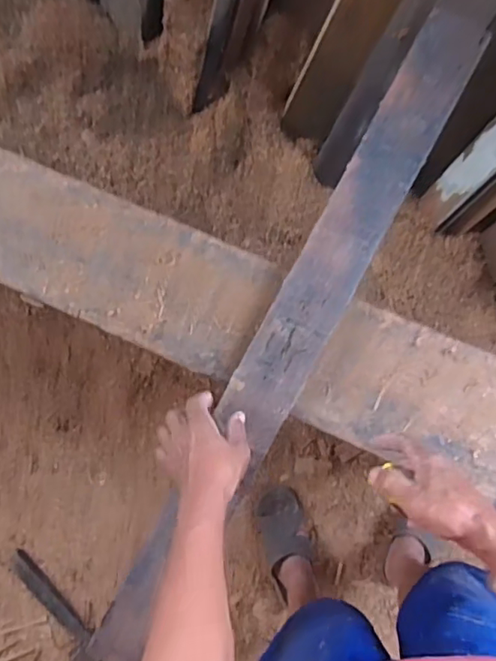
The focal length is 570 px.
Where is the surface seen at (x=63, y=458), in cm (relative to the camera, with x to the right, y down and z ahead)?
(-45.8, 32.8, 143.2)

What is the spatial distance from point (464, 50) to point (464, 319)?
0.642 meters

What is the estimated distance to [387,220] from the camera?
2.471 ft

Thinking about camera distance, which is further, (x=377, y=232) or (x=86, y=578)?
(x=86, y=578)

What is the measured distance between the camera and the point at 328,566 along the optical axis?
4.296ft

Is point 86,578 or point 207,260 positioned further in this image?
point 86,578

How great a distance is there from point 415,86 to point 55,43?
0.806m

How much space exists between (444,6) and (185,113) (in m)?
0.665

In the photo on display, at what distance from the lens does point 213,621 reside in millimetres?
500

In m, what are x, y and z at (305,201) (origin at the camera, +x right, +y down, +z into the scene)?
(0.131, -0.277, 1.253)

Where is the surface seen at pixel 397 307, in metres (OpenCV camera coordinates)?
(0.343, -0.045, 1.265)

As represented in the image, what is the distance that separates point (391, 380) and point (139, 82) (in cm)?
88.7

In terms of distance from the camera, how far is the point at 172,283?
0.800 meters

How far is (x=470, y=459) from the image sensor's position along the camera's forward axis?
731 mm

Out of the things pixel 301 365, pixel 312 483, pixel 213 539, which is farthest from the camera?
pixel 312 483

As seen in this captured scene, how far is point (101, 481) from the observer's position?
55.32 inches

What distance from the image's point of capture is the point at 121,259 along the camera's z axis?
813 mm

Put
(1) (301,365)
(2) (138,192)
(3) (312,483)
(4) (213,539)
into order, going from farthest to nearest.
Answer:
(3) (312,483)
(2) (138,192)
(1) (301,365)
(4) (213,539)

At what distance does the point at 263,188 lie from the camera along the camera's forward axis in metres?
1.263

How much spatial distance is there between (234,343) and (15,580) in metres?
0.980

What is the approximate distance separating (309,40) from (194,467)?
2.805 ft

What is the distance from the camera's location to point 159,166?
4.069 ft
